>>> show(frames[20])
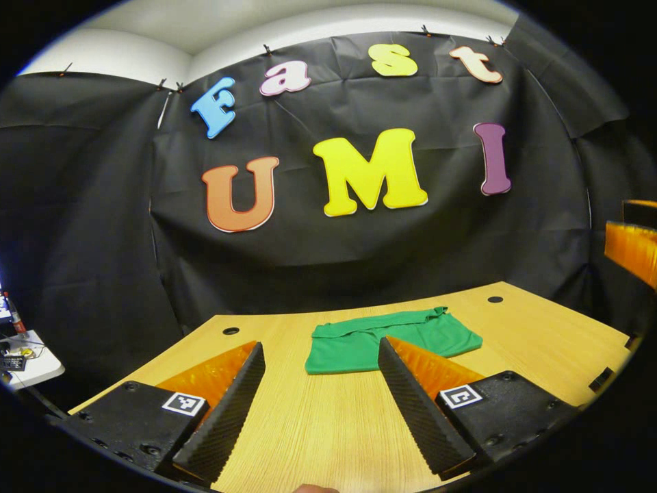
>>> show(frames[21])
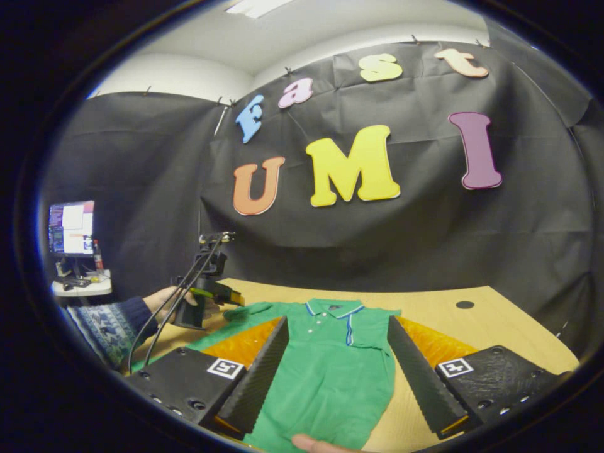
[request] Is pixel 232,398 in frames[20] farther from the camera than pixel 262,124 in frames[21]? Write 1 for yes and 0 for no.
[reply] 0
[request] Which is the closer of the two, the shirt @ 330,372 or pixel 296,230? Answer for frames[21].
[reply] The shirt @ 330,372.
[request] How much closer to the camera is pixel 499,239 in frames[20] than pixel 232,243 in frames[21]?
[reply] 36.1 cm.
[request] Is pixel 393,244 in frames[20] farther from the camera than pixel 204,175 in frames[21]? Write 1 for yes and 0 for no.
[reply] 0
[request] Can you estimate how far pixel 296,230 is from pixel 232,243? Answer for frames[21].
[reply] About 39.3 cm.
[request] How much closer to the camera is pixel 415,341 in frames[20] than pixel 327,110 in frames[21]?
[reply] 32.6 cm.
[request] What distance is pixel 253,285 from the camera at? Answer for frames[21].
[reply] About 83.2 cm.
